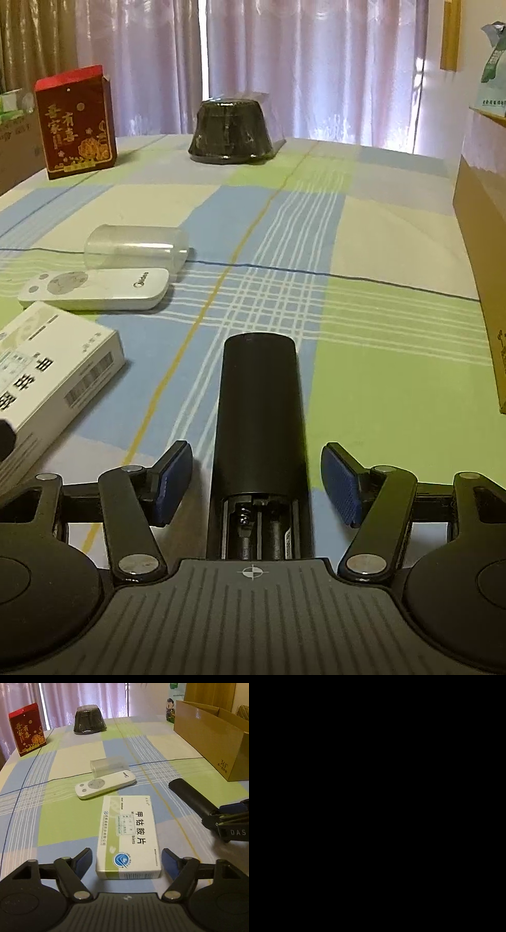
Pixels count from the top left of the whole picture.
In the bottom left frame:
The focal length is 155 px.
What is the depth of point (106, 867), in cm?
15.7
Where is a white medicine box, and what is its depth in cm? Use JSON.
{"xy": [129, 838], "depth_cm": 18.1}
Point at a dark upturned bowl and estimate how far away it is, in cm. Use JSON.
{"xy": [89, 721], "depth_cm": 47.2}
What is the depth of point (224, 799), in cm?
26.2
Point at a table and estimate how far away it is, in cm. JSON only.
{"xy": [64, 815], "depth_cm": 24.1}
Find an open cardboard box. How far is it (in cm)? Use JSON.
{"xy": [224, 743], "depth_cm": 27.6}
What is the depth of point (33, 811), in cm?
24.9
